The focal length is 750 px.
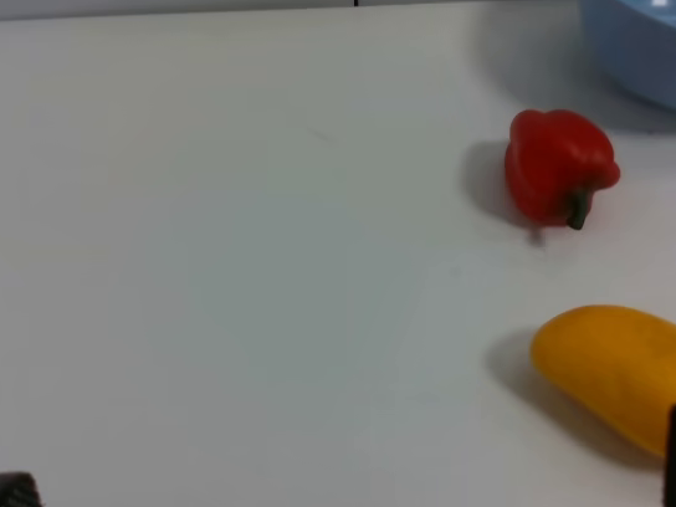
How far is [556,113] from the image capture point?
488mm

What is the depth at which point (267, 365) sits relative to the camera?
425 mm

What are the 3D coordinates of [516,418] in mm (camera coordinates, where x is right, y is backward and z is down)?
(95, -404, 88)

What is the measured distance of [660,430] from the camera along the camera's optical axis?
353 mm

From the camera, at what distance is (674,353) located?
14.39 inches

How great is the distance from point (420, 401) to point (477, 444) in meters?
0.037

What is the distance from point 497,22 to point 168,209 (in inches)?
13.46

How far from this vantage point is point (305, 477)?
38.0cm

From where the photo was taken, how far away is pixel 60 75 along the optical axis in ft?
1.999

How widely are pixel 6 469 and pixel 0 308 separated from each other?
0.107 metres

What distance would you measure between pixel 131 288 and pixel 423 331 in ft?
0.586

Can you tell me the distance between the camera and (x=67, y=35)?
648mm

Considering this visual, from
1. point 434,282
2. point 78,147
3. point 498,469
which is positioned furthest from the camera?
point 78,147

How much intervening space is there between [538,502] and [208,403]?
178 mm

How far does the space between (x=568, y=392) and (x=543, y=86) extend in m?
0.296

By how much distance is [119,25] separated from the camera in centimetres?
66.0

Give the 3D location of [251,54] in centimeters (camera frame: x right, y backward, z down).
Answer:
(-7.1, -63.1, -16.5)

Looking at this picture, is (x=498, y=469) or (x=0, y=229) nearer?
(x=498, y=469)

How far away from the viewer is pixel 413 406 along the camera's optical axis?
16.04 inches

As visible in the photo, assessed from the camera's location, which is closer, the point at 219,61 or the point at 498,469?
the point at 498,469

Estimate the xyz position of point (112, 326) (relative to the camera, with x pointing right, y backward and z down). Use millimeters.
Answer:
(-132, -444, 42)

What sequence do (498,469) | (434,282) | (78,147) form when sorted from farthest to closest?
(78,147) > (434,282) > (498,469)

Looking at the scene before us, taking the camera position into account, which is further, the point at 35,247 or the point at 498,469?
the point at 35,247
